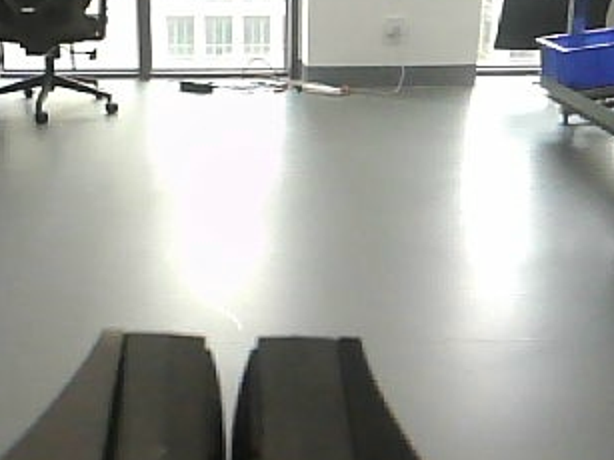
<question>From the camera, how far is point (x=461, y=193)? I need it in feet.</question>
<answer>11.0 feet</answer>
<question>is point (x=441, y=381) more distant from the lens than point (x=519, y=187)
Write 1 for yes and 0 for no.</question>
<answer>0</answer>
<question>Tell me the distance from the viewpoint to point (x=475, y=201). I need it in feet.</question>
<answer>10.7 feet</answer>
